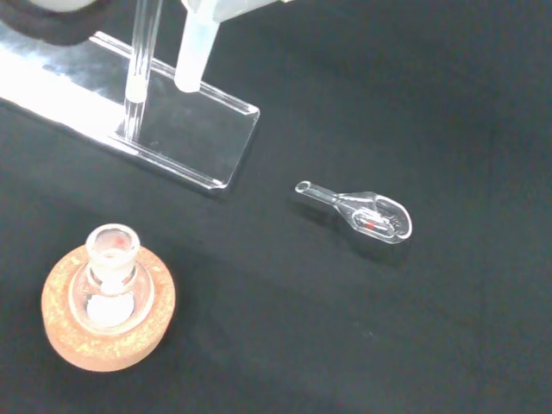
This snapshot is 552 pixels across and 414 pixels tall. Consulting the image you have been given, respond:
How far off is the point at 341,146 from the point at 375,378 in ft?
0.70

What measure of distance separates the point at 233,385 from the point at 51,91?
0.27m

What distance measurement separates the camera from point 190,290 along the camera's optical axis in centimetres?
38.0

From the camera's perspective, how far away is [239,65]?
505 mm

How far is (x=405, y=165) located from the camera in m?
0.51

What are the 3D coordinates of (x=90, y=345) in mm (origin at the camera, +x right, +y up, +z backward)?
(-111, -81, -314)

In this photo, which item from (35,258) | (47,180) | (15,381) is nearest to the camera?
(15,381)

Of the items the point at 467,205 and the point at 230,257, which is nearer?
the point at 230,257

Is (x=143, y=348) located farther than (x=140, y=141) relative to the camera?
No

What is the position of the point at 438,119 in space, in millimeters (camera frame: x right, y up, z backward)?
(170, 94, -564)

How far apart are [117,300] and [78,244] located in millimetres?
71

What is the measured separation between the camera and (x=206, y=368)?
1.172ft

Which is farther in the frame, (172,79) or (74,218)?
(172,79)

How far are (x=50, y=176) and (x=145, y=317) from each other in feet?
0.45

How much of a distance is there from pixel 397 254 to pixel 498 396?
13.6 centimetres

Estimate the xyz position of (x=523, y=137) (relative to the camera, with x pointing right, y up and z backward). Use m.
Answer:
(0.275, 0.079, -0.597)

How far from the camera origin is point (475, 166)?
54.7 cm

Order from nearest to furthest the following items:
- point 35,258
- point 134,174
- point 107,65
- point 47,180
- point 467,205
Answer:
point 35,258
point 47,180
point 134,174
point 107,65
point 467,205

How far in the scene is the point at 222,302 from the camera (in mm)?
384

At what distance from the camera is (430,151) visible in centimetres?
53.6

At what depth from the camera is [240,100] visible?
0.48 metres

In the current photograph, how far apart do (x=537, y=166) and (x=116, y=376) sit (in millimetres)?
481

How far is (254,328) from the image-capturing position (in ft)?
1.25
